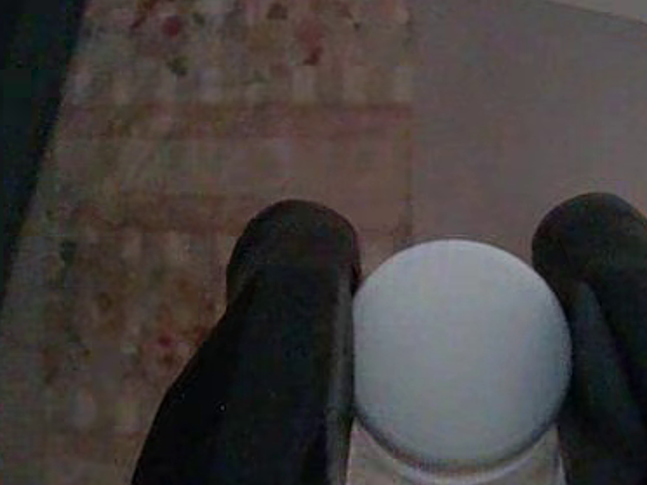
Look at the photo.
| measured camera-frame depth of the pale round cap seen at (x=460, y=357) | 78 mm. |
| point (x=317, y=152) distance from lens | 692 mm. |
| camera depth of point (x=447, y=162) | 650 mm. |
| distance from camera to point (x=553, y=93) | 616 mm. |
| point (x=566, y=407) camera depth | 78 mm. |
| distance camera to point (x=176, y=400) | 69 mm. |
